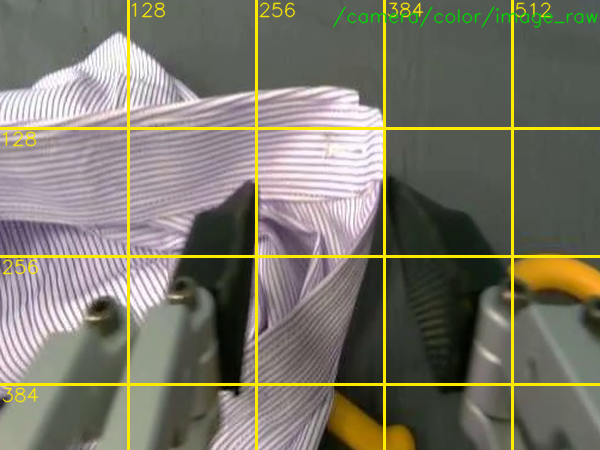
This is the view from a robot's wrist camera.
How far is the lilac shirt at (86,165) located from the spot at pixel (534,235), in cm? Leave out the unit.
20.2
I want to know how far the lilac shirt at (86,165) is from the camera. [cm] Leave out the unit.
15.4
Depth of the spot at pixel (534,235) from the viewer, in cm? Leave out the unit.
18.8
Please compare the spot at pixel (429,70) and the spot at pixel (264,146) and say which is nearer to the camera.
spot at pixel (264,146)
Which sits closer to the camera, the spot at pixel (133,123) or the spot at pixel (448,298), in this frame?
spot at pixel (448,298)
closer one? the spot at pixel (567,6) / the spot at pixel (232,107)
spot at pixel (232,107)
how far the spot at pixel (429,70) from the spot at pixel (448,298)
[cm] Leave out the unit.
16.5
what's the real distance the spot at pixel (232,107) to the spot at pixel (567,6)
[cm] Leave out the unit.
23.1
